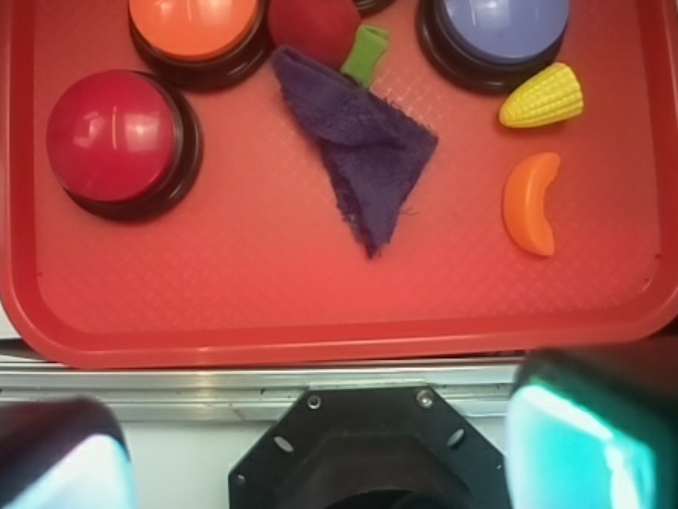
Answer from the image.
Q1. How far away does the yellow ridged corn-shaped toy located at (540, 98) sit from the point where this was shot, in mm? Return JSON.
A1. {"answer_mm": 273}

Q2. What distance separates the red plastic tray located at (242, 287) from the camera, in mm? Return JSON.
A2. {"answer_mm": 288}

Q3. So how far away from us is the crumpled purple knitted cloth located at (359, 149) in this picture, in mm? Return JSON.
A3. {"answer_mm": 273}

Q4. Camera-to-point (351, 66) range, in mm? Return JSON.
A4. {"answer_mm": 262}

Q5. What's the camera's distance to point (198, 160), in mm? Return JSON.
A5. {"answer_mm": 280}

